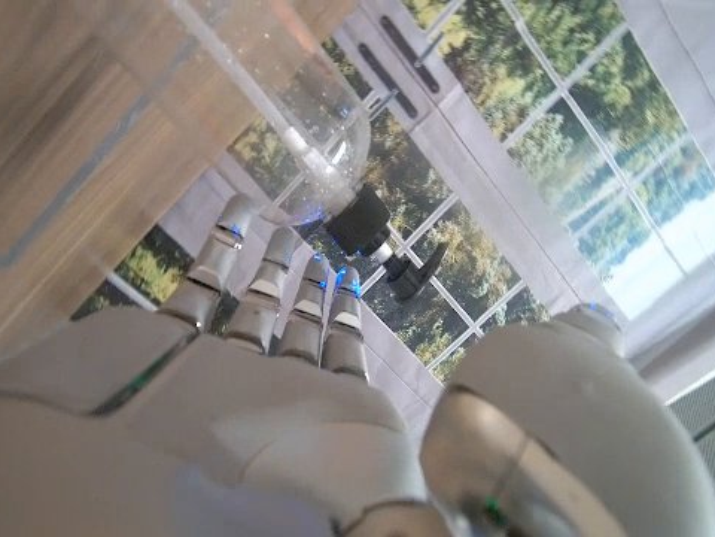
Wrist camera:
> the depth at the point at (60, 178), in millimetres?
270 millimetres
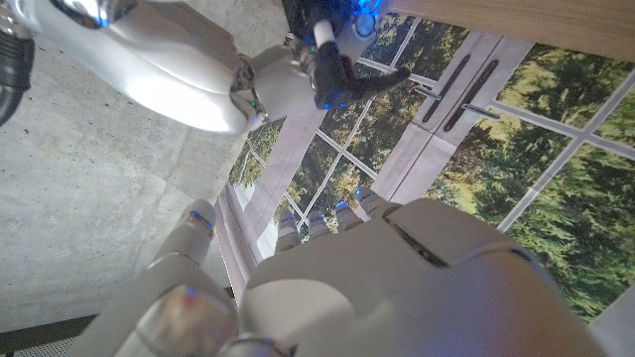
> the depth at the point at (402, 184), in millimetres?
448 millimetres
